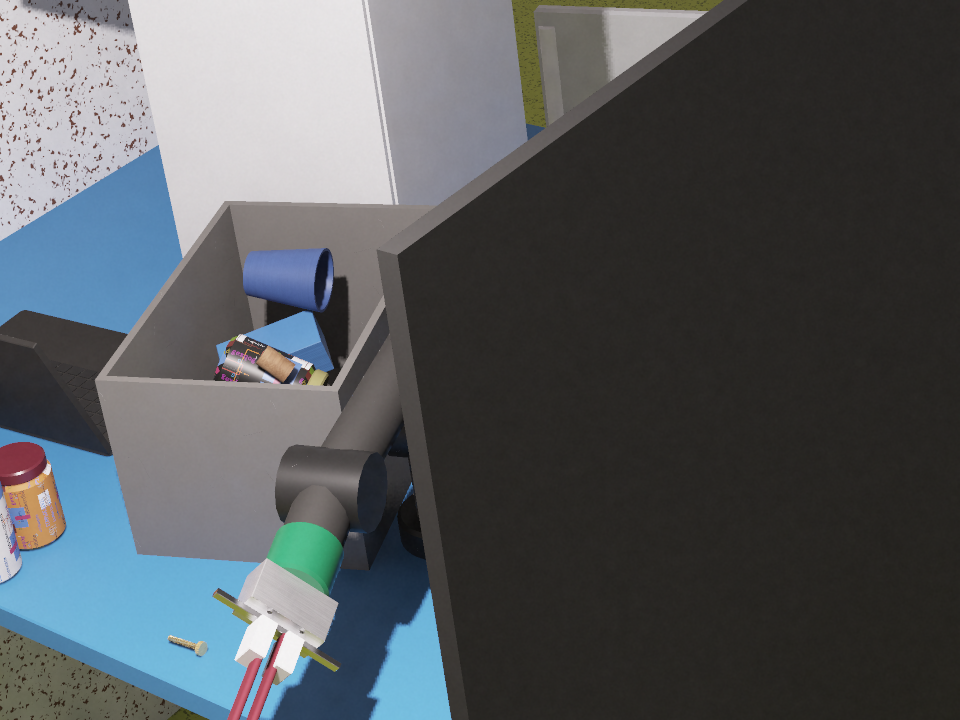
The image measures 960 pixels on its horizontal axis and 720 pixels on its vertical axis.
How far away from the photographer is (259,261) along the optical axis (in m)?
2.424

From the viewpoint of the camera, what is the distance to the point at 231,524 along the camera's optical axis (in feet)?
7.551

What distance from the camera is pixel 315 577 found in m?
1.953

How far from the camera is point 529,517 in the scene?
73.89 inches

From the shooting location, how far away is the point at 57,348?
272.5cm

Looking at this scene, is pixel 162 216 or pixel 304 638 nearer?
pixel 304 638

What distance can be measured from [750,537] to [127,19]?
1.338 metres

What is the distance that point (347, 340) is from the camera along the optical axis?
260.2cm

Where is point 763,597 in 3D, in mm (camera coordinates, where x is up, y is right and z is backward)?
(-243, 291, -2279)

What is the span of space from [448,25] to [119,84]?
70.0 cm

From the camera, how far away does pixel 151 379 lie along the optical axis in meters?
2.232

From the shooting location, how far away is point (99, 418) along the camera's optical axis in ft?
8.445

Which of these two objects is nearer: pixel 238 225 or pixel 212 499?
pixel 212 499

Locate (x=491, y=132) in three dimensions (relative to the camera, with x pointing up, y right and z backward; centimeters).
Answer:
(28.3, 1.4, -277.0)

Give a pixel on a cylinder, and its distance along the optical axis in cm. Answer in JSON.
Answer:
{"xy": [275, 364], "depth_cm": 230.9}

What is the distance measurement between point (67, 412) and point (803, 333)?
829 mm

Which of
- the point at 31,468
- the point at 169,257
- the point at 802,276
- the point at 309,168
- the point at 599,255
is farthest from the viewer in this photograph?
the point at 169,257

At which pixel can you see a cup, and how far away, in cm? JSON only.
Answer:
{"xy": [291, 277], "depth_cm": 240.7}

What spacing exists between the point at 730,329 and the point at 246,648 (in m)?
0.546
